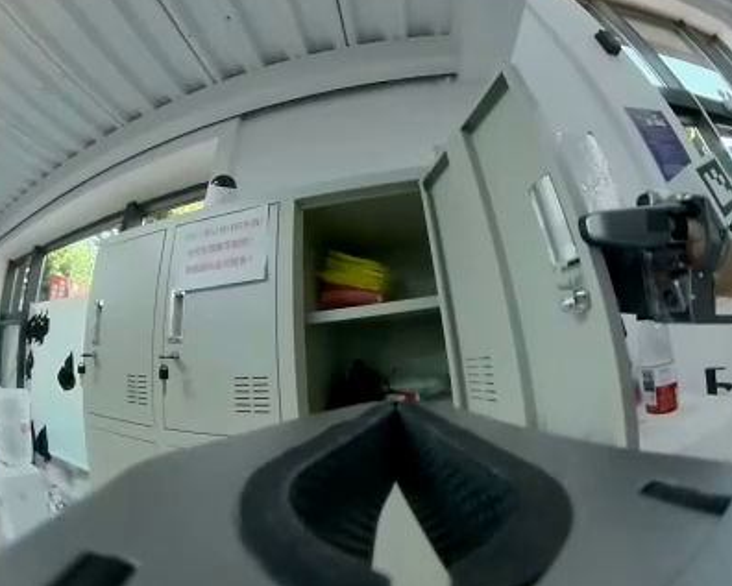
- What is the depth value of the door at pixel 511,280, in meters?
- approximately 0.282 meters
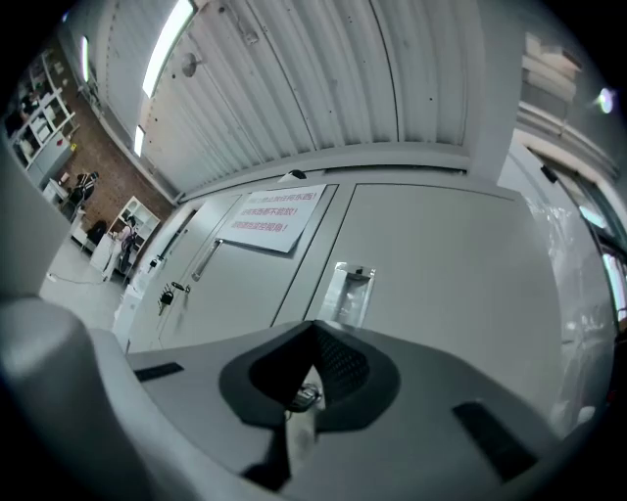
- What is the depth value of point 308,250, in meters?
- approximately 0.188 meters
